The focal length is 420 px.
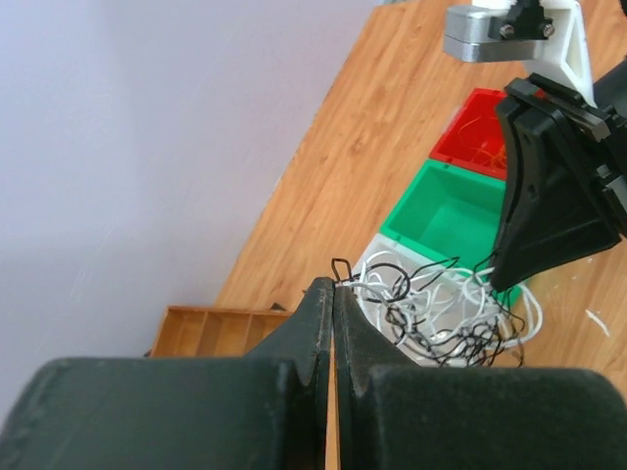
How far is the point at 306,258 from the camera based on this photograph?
717 millimetres

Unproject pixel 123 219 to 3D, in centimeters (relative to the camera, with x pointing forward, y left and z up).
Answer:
(66.3, 29.0, 2.3)

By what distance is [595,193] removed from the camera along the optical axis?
22.2 centimetres

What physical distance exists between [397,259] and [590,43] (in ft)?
1.389

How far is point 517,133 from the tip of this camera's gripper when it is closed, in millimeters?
159

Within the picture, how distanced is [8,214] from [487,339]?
2.024 ft

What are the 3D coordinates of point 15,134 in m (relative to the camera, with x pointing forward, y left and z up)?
(0.551, 0.376, 0.127)

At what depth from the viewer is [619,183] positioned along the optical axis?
210 mm

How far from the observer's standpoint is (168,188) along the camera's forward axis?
2.296 ft

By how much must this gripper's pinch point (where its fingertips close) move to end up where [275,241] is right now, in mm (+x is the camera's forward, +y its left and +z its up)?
(632, 75, 8)

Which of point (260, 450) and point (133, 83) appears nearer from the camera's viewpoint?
point (260, 450)

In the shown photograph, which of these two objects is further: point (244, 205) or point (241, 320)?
point (244, 205)

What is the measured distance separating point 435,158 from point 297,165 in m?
0.353

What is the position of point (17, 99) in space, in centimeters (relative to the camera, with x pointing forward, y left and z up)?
(54.4, 36.9, 16.9)

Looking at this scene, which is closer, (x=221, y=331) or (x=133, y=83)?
(x=133, y=83)

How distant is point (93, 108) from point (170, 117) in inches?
4.42

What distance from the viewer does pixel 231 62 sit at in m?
0.730

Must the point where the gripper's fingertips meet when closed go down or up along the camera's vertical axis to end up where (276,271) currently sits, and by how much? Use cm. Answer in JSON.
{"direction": "down", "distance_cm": 4.4}

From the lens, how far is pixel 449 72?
0.714 m

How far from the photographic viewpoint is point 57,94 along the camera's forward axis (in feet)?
1.875

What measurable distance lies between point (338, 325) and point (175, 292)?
0.694 m

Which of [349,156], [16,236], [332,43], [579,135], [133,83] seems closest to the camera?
[579,135]

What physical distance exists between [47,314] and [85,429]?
695 millimetres

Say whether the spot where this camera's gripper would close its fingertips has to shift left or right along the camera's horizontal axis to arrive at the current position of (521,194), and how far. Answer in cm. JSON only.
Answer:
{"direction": "right", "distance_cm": 11.6}

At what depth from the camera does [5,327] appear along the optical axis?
1.918ft

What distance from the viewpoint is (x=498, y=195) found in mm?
498

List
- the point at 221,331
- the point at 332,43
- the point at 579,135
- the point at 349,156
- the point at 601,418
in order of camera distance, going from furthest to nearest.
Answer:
the point at 332,43 → the point at 349,156 → the point at 221,331 → the point at 579,135 → the point at 601,418
